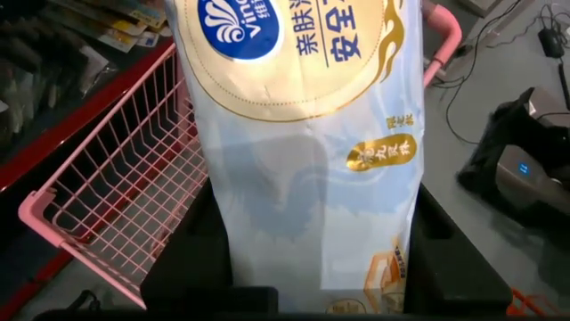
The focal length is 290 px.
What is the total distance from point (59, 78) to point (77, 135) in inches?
5.35

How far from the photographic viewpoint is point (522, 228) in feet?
4.27

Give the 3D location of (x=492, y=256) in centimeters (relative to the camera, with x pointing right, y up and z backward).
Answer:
(91.7, -40.3, -123.0)

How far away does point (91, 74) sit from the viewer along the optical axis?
68.8 centimetres

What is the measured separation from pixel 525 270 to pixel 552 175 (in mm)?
425

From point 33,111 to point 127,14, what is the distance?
0.33 m

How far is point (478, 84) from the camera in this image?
5.084 ft

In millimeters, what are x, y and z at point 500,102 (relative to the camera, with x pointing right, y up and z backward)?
(1184, 316, -1528)

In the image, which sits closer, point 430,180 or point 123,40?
point 123,40

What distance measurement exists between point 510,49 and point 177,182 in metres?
2.02

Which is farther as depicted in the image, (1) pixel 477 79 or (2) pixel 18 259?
(1) pixel 477 79

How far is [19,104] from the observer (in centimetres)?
60.5

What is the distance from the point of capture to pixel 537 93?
1284 millimetres

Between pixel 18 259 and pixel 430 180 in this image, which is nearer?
pixel 18 259

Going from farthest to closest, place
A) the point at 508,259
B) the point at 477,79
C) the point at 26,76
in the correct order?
the point at 477,79
the point at 508,259
the point at 26,76

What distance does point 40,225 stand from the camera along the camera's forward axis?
39.6 centimetres

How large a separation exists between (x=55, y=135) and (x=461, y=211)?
147.9cm

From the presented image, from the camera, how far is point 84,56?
687 millimetres

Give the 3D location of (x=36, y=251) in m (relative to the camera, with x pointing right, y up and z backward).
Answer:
(-0.750, -0.276, -0.910)

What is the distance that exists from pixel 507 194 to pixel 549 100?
1.649ft

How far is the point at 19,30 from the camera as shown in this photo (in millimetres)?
653

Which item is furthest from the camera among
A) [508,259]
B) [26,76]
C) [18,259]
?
[508,259]

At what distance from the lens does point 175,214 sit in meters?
1.07
